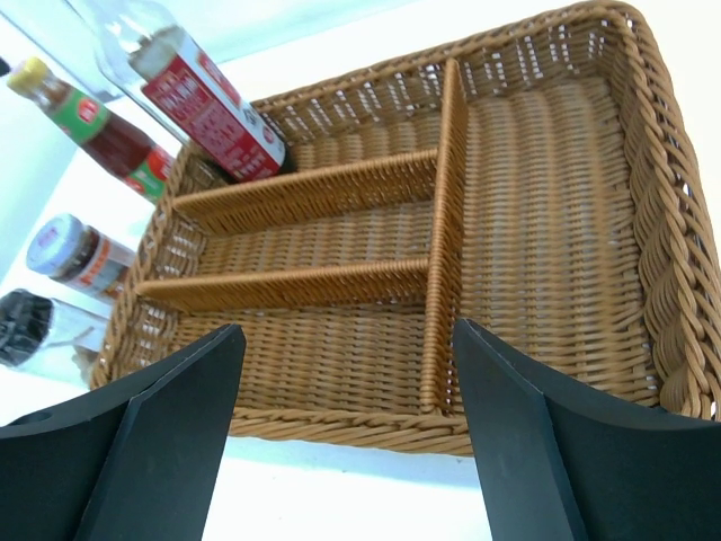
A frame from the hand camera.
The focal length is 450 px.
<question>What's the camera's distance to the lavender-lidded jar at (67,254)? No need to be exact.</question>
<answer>39 centimetres</answer>
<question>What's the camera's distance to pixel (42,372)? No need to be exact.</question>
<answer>36 centimetres</answer>
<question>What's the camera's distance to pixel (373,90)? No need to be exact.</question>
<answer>37 centimetres</answer>
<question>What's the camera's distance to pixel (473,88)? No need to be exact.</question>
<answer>35 centimetres</answer>
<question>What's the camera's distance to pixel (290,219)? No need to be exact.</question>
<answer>39 centimetres</answer>
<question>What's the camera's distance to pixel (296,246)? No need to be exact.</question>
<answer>38 centimetres</answer>
